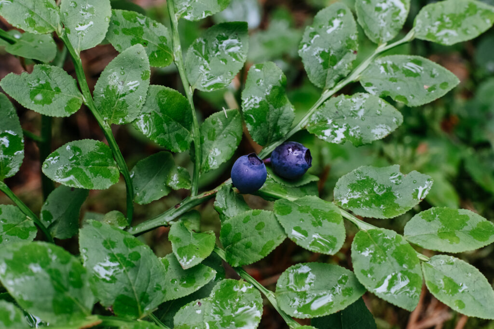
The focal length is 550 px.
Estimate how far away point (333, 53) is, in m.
0.12
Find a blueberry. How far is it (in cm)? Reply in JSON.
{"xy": [248, 173], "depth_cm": 11.0}
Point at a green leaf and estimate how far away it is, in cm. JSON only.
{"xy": [381, 190], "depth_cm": 11.3}
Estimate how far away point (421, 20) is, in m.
0.12
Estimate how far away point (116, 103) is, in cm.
11.3
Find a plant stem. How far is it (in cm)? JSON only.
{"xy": [102, 123], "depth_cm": 11.3}
